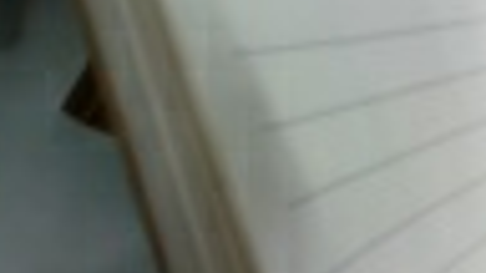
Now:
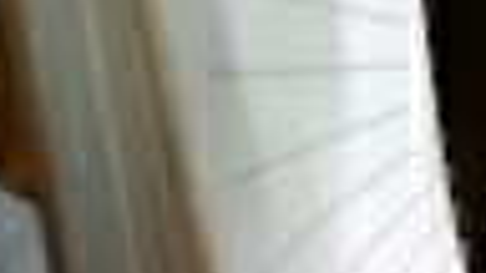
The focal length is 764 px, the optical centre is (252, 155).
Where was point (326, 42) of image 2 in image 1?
[402, 5]
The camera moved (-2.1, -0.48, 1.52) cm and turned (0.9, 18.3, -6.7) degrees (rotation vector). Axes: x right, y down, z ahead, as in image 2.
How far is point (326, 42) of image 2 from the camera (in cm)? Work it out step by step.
Same point in image 1: (402, 5)
Lens distortion: small
Without the rotation = (402, 5) rotated by (-0.9, -18.3, 6.7) degrees = (172, 24)
Disparity in x = 172 - 326 = -154 px
Pixels from centre = 172 - 252 = -80 px
Depth = (focal length * move right - pixels from centre * move ahead) / disparity = (764 * (-2.1) - (-80) * 1.52) / (-154) = (-1604.4 - (-121.6)) / (-154) = -1482.8 / (-154) = 9.6 cm
